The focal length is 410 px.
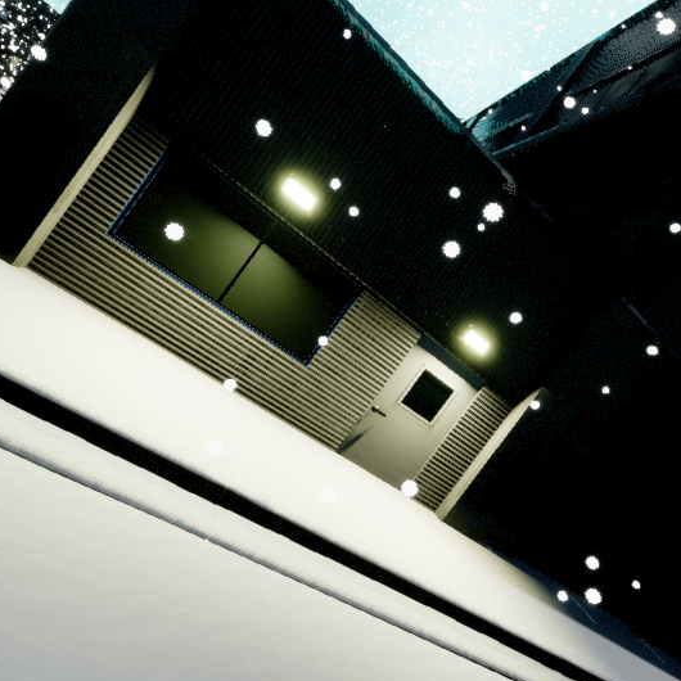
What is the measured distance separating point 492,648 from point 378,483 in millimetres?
2618

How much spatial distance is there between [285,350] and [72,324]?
2.58 m

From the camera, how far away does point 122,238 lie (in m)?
5.45

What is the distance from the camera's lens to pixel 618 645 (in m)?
7.10

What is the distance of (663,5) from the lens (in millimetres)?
11794

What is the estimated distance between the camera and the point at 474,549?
22.1ft

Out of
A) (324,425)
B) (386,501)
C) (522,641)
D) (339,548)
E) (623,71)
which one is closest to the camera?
(339,548)

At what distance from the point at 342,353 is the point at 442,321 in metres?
1.68

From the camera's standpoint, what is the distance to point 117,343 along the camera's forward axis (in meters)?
4.89

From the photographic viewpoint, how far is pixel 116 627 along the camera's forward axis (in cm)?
223

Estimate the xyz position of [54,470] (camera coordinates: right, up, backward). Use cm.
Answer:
(-196, -90, -294)

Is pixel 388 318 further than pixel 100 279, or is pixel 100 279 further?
pixel 388 318

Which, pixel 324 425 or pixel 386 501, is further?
pixel 324 425

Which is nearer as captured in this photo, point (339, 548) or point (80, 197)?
point (339, 548)

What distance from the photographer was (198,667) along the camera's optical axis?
2305mm

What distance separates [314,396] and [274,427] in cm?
80

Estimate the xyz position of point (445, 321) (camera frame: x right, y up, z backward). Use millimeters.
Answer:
(1682, 294, -6458)

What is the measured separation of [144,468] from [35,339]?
156 centimetres

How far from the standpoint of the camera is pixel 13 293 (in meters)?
4.37

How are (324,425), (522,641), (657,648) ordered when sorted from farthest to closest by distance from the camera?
1. (657,648)
2. (324,425)
3. (522,641)

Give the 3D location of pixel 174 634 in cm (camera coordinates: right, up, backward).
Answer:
(-95, -169, -240)

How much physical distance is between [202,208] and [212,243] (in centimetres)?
45

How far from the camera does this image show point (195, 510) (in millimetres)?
3399
